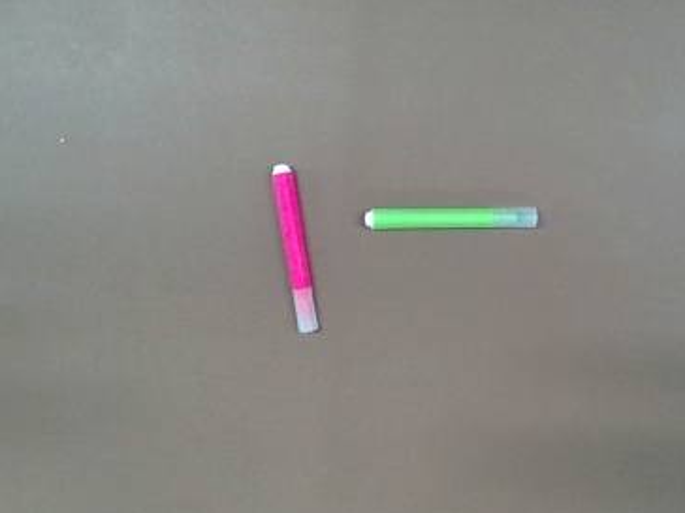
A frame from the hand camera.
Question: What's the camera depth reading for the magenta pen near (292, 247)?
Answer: 58 cm

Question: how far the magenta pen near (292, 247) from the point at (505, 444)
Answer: 24 cm

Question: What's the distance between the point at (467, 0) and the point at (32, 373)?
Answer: 46 cm

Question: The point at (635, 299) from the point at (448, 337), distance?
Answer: 15 cm

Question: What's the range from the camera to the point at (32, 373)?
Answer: 62 cm

